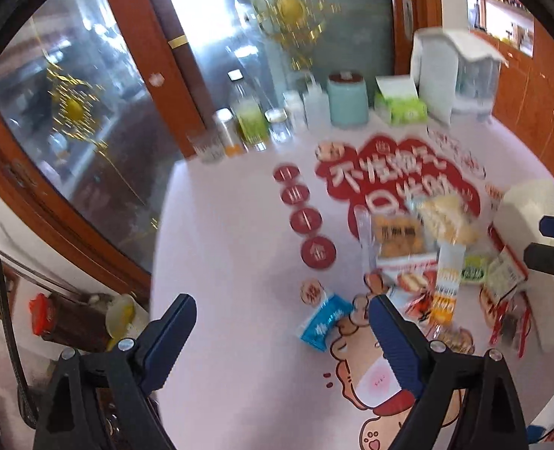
Quick one: depth of the spot at pixel (364, 411), in centimetres? Tell me briefly.
Depth: 20.5 cm.
distance from camera to the spot at pixel (146, 59), in centimetres? Tell me briefly.
Roughly 37.2 cm.
Which is farther from the spot the photo was taken from, the spot at pixel (248, 187) or the spot at pixel (368, 189)? Tell me briefly.
I think the spot at pixel (248, 187).
